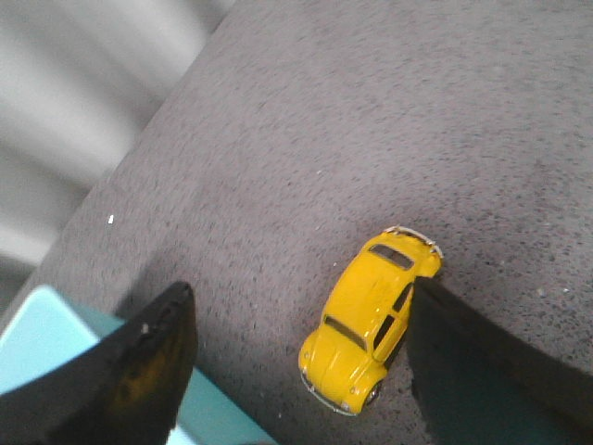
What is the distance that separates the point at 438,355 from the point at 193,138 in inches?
14.11

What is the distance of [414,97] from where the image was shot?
1.105 feet

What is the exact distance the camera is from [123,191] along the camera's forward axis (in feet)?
1.396

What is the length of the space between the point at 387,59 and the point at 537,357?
1.048 feet

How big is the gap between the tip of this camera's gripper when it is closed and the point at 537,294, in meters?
0.189

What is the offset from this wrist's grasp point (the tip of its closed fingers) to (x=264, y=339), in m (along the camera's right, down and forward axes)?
(-0.022, 0.058, 0.192)

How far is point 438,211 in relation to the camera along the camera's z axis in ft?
0.963

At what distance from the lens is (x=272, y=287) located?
0.321 m

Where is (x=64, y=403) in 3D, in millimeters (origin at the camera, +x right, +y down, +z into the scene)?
(-30, 26, 60)

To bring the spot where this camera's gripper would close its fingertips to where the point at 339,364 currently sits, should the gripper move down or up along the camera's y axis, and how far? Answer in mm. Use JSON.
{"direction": "down", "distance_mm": 56}

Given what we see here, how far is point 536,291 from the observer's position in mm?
252

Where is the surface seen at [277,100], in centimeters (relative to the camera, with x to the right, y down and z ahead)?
(-1.7, -8.9, 39.3)

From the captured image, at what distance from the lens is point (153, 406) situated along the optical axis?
88mm

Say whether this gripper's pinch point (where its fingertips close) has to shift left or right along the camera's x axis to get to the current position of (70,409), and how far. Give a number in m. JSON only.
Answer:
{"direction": "left", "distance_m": 0.028}

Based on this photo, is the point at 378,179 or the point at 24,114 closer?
the point at 378,179

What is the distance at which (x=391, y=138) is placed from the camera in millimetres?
331

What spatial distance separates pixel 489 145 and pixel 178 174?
254 millimetres

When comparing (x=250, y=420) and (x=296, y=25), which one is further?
(x=296, y=25)

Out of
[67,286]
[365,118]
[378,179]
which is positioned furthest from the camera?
[67,286]

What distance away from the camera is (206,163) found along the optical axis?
0.397 meters

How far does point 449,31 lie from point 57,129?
0.356m

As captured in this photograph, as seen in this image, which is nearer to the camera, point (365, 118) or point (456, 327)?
point (456, 327)

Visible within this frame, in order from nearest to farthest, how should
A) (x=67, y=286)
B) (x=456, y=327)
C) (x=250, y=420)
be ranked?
(x=456, y=327)
(x=250, y=420)
(x=67, y=286)

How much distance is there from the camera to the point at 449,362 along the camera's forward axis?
8.8 centimetres

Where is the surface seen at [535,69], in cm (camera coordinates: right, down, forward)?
(15.9, -9.0, 30.8)

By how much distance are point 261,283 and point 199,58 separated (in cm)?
25.3

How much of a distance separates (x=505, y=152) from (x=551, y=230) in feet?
0.189
